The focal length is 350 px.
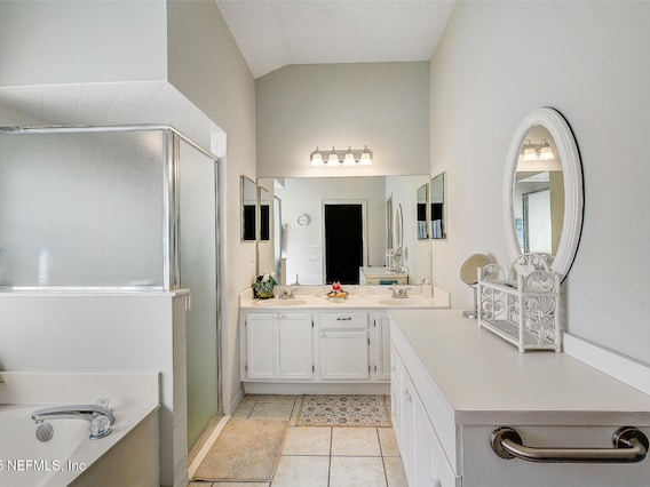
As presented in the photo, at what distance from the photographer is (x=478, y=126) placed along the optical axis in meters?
2.13

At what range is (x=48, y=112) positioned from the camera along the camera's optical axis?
6.92 feet

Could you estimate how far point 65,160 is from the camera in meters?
1.90

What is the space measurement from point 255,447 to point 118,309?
121 cm

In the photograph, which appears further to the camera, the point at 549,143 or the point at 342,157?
the point at 342,157

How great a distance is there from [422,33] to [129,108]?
234 cm

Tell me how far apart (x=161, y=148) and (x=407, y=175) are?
2310 mm

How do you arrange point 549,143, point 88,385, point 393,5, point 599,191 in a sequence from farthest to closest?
1. point 393,5
2. point 88,385
3. point 549,143
4. point 599,191

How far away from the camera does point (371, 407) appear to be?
2.77 meters

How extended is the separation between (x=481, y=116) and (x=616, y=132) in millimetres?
1126

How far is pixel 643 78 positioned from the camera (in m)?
0.94

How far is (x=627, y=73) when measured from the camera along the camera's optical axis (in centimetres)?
99

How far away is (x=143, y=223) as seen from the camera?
72.5 inches

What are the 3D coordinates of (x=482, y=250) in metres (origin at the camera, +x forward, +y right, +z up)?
(2.10, 0.93, -0.04)

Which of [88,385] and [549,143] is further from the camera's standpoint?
[88,385]

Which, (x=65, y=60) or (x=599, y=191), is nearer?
(x=599, y=191)

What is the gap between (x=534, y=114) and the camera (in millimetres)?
1439

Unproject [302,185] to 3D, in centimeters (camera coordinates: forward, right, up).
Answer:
(349, -22, 57)

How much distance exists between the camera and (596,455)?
0.79 m

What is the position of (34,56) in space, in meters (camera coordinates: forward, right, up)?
(1.80, -1.46, 0.94)

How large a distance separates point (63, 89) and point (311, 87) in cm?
213

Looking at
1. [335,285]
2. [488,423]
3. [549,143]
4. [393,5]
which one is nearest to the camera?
[488,423]

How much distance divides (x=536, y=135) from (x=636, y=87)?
0.49 meters
